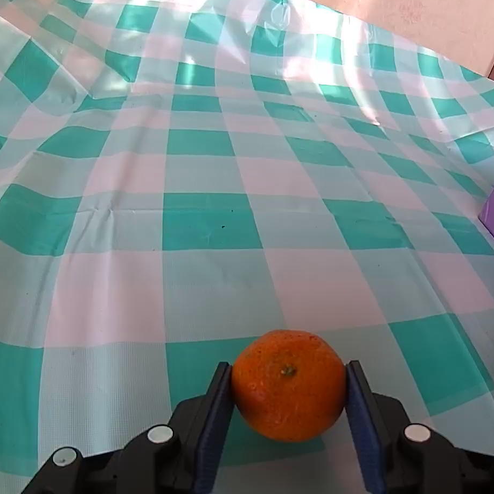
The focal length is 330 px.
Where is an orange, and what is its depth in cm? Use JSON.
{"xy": [290, 377], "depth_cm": 10.2}
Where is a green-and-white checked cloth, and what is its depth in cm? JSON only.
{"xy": [110, 182], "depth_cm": 19.3}
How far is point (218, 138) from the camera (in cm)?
27.1
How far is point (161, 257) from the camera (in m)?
0.163
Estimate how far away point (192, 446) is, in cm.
7.3
